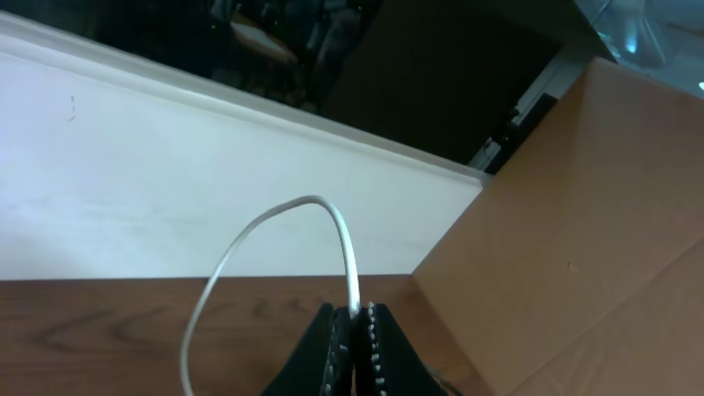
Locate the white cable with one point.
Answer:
[347,245]

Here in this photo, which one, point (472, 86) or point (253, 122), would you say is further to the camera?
point (472, 86)

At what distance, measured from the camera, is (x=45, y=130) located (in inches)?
17.04

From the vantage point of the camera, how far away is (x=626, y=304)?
731mm

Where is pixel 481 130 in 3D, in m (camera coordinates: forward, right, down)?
(1.039, 0.369, -0.198)

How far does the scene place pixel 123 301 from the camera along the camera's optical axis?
59.2 centimetres

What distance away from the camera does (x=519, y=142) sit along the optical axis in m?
0.963

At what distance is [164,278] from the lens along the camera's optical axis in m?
0.667

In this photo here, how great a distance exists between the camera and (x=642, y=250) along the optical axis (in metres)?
0.724

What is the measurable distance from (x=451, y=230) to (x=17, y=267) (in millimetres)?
946

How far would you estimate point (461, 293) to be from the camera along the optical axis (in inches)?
39.38

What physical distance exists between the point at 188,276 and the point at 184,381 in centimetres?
21.7

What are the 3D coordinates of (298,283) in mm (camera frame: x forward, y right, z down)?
(846, -133, 201)

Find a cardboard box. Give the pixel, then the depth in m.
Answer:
(595, 220), 0.789 m

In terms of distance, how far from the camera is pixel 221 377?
22.76 inches

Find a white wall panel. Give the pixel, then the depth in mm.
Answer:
(165, 188), 555 mm

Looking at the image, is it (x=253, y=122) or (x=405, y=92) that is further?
(x=405, y=92)

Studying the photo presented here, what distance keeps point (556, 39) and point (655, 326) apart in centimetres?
73.3

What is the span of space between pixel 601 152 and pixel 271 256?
771 millimetres

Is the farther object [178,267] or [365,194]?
[365,194]
